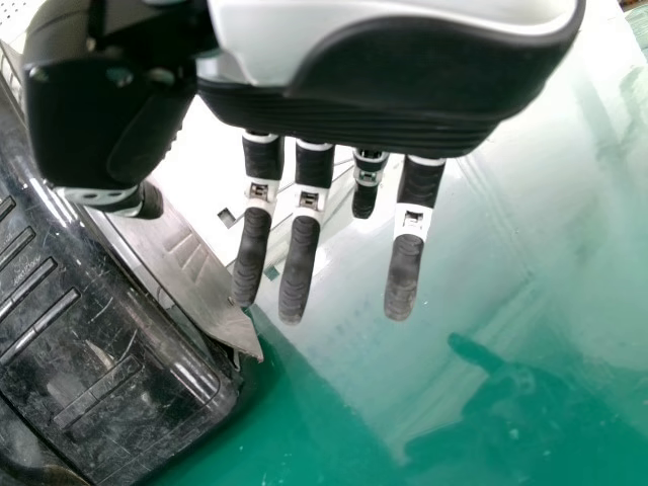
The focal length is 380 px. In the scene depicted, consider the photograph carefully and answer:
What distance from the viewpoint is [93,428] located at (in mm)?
152

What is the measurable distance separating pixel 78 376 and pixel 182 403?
0.180 ft

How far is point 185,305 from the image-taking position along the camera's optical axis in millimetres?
199

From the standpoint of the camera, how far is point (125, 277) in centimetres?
16.2

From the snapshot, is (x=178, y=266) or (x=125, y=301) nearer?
(x=125, y=301)

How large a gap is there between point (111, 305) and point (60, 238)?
4.1 cm

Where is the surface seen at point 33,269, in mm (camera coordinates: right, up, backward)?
(-152, -15, -141)

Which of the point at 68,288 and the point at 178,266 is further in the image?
the point at 178,266

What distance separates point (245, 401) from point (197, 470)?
0.05 m

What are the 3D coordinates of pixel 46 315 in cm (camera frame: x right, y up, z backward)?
(-14.7, -3.7, -14.3)

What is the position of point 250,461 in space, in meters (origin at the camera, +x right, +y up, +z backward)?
(-0.047, -0.104, -0.154)

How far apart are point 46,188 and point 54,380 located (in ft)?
0.31

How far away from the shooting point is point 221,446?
7.02 inches

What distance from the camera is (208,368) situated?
0.18 m

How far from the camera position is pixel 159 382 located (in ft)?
0.54

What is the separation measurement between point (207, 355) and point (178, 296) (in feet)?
0.13

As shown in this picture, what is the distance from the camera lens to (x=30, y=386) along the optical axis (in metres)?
0.14

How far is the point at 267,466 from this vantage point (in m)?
0.14

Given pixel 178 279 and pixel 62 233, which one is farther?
pixel 178 279

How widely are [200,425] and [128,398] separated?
40 millimetres

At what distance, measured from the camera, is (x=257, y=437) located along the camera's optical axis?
6.65 inches
